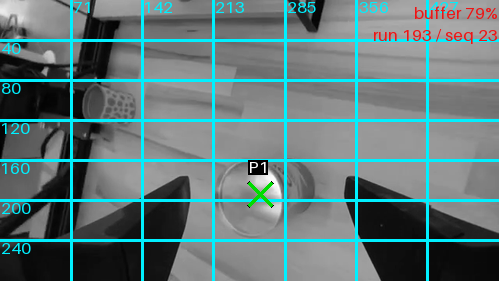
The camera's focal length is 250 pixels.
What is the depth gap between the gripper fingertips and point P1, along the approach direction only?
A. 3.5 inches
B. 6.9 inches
A.
